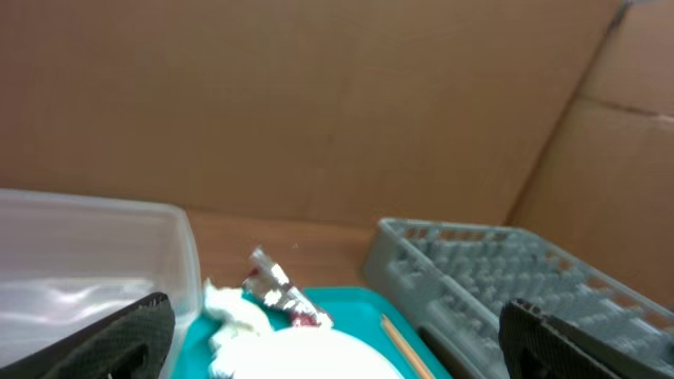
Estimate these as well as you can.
is the camera less than 350 mm away from the surface at (x=482, y=94)
(Y/N)
N
The surface at (x=447, y=253): less than 2000 mm from camera? (Y/N)
Y
Is the distance from the camera to the surface at (x=452, y=307) smaller than the distance from the camera to the surface at (x=608, y=240)? (Y/N)
Y
Determine whether the surface at (x=615, y=17) is positioned farther from the camera than the surface at (x=40, y=107). (Y/N)
Y
The surface at (x=590, y=363) — depth?
63 mm
